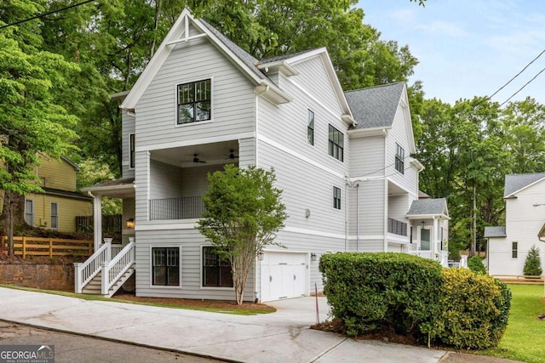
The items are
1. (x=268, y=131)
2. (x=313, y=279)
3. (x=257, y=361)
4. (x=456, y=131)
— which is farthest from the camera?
(x=456, y=131)

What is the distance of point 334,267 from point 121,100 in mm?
16122

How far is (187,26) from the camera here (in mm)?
16812

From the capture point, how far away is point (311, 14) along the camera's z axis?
32406 mm

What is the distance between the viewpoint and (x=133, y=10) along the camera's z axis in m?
26.1

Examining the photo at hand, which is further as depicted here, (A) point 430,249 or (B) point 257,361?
(A) point 430,249

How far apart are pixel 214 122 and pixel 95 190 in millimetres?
6628

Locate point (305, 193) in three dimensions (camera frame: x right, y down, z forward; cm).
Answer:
(131, 48, 1884)

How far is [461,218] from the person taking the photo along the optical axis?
161ft

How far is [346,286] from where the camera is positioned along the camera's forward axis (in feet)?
29.4

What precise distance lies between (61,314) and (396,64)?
30924 mm

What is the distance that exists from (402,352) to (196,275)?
9.41 meters

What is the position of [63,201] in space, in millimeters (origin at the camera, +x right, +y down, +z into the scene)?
(-12174, 1141, 27391)

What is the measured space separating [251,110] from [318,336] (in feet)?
28.6

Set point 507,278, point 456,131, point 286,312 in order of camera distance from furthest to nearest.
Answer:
point 456,131 → point 507,278 → point 286,312

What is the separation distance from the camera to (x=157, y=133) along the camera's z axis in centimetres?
1734

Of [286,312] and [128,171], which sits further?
[128,171]

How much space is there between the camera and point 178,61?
17234mm

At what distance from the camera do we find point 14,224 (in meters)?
20.5

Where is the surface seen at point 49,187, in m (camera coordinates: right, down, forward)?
(-12.83, 0.34, 27.11)

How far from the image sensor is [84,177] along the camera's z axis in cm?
3306

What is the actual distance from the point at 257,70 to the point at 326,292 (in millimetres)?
9458

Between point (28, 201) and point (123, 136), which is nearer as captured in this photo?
point (123, 136)
